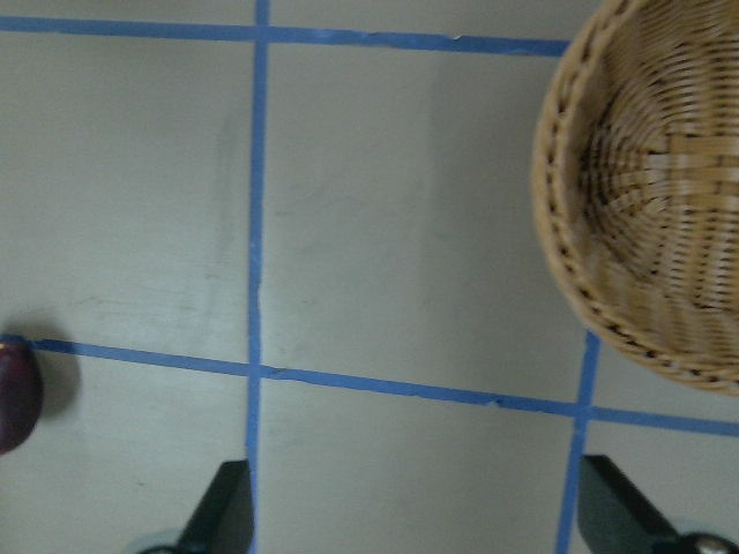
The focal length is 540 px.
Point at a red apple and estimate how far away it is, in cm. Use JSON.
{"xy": [21, 387], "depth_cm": 40.5}
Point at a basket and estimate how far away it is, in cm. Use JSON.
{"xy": [635, 170], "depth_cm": 33.0}
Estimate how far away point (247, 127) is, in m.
0.368
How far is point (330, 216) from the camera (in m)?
0.372
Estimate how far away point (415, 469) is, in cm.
39.8
